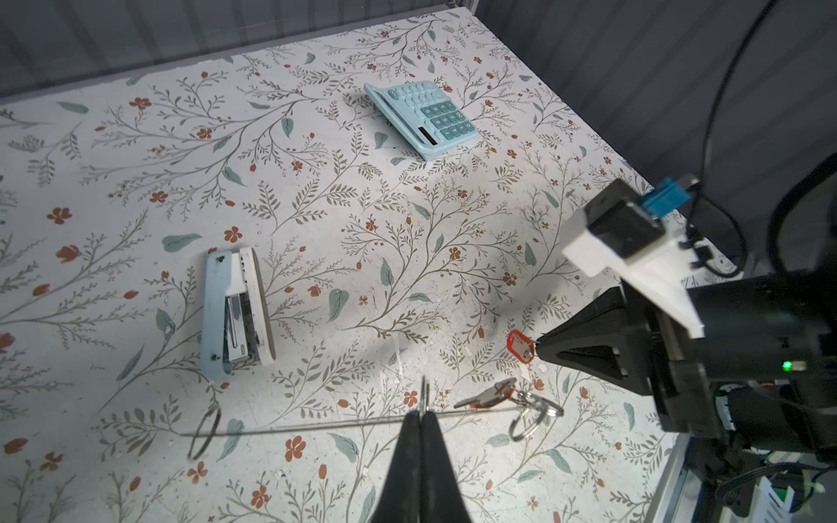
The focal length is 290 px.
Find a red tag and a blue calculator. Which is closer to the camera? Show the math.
Red tag: at (518, 344), depth ~ 33.3 cm
Blue calculator: at (420, 110), depth ~ 41.8 cm
Depths: 33.3 < 41.8
Closer to the camera: red tag
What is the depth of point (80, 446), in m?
0.213
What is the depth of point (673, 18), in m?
0.449
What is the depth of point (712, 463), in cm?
32.5
